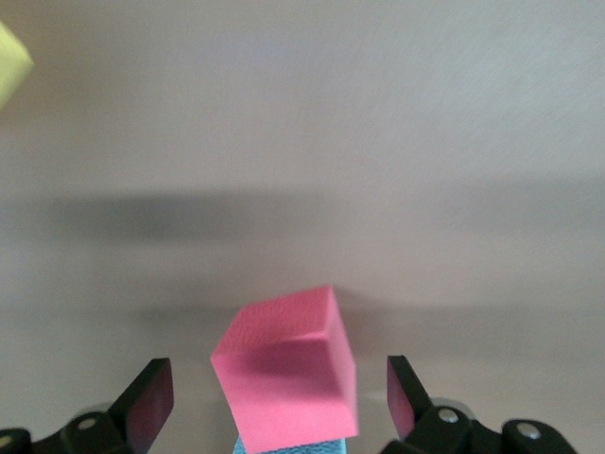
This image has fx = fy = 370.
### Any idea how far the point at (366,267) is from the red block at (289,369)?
8 centimeters

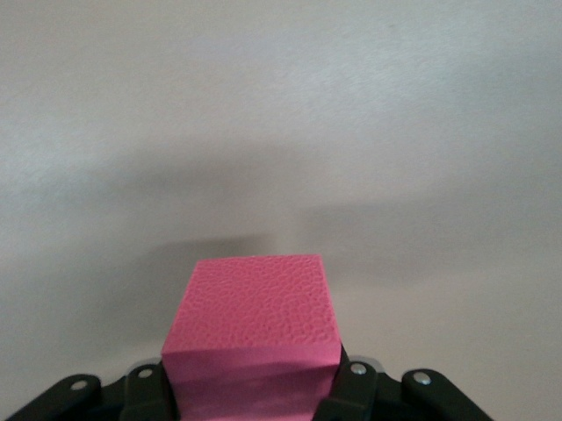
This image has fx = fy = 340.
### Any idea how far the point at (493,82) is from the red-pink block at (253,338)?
23 centimeters

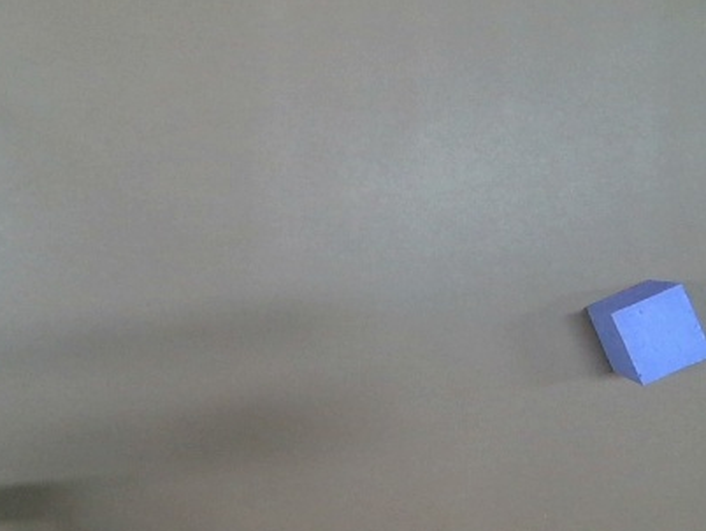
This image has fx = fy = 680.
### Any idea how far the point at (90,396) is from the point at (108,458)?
6 centimeters

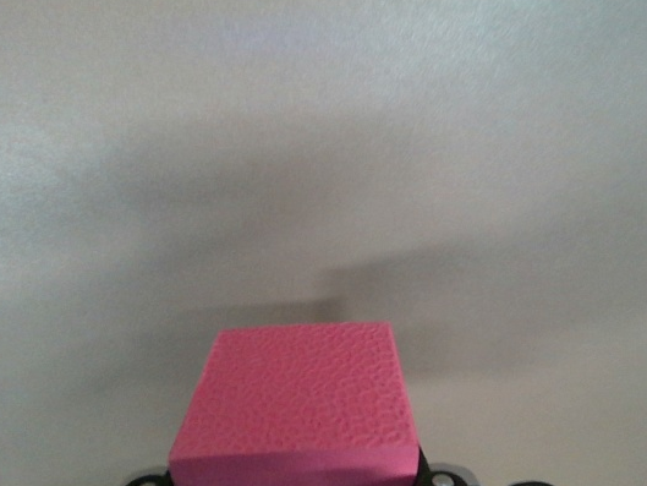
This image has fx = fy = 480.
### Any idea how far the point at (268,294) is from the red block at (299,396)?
9 centimeters

